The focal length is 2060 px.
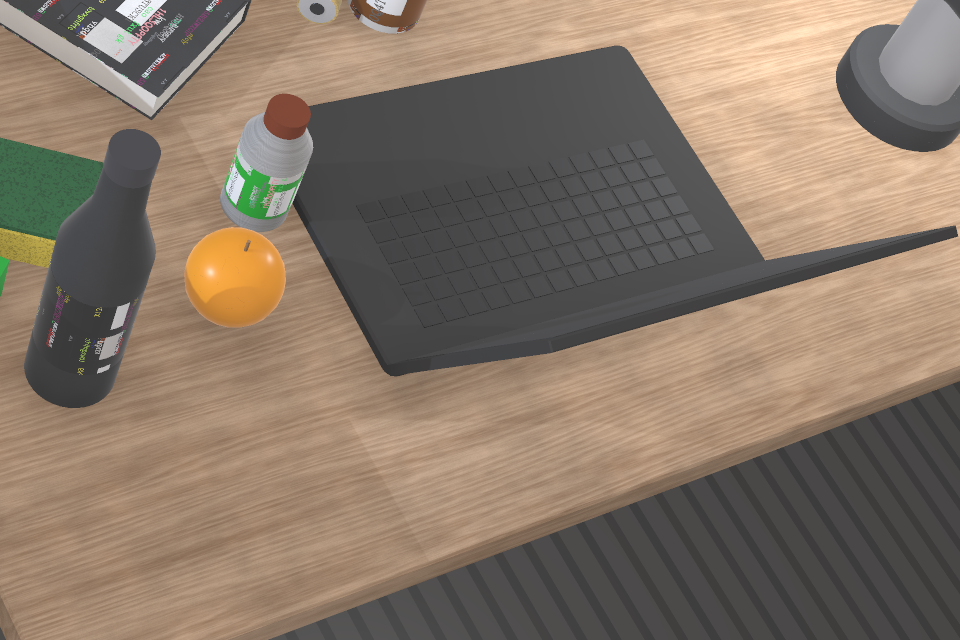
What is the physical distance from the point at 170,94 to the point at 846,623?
3.803 ft

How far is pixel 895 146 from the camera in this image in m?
1.732

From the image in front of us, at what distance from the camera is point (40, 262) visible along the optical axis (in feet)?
4.550

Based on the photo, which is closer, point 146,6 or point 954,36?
point 146,6

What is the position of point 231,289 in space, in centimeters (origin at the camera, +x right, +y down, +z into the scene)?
(-16.5, -2.0, 136.6)

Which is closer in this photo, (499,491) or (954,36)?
(499,491)

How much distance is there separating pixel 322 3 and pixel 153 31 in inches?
5.67

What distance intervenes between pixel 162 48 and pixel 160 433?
31.5 cm

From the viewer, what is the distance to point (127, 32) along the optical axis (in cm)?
150.2

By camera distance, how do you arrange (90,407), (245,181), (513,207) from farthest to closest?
(513,207)
(245,181)
(90,407)

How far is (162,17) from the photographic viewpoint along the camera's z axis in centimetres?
152.1

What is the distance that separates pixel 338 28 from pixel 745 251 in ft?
1.185

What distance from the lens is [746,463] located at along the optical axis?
2.419 m

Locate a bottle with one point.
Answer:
(268, 165)

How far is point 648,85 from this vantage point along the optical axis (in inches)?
65.59

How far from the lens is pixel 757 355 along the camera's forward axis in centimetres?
155.3

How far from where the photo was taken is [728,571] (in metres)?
2.321

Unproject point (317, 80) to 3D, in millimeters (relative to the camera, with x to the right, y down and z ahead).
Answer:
(-124, -182, 1571)
